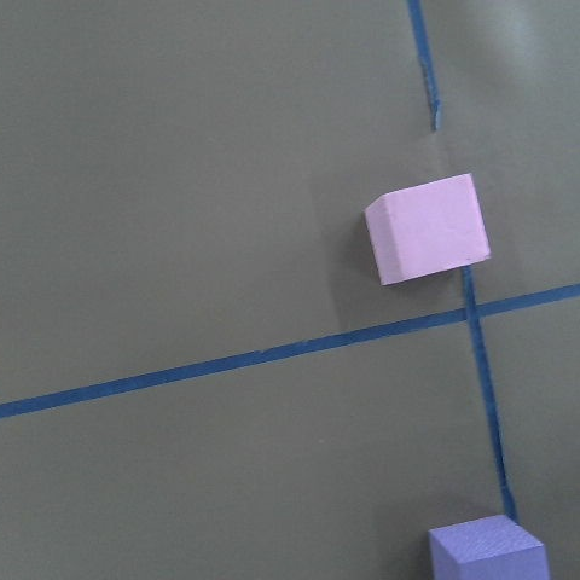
1. Quick one: is the pink block seen at column 428, row 230 under 0.05 m wide?
no
2. Give me the depth of the pink block seen at column 428, row 230. Use metres.
0.388
